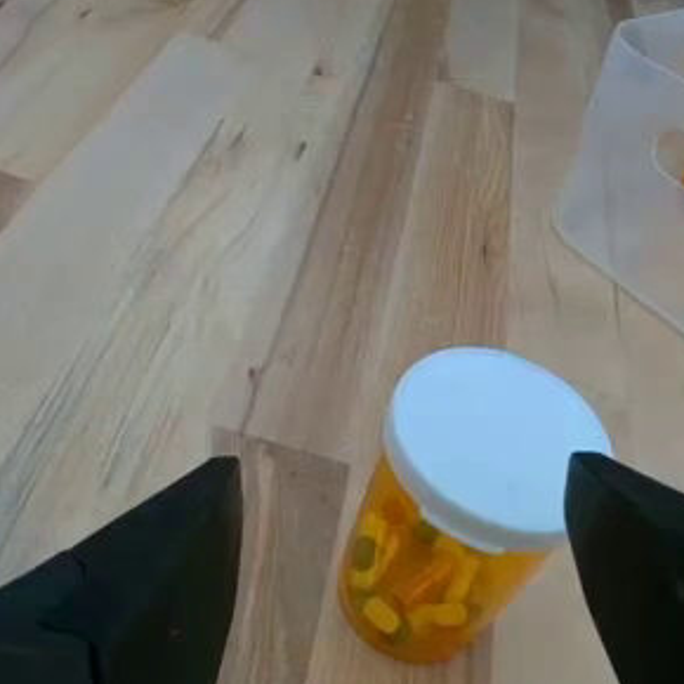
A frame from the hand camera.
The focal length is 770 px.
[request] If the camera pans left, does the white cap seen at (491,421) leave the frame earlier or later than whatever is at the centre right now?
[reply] earlier
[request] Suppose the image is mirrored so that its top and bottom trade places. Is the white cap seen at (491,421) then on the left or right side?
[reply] right
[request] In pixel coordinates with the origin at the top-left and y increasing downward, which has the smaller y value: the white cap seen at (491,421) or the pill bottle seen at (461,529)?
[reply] the white cap
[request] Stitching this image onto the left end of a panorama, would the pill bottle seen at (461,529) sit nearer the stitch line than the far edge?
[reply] yes
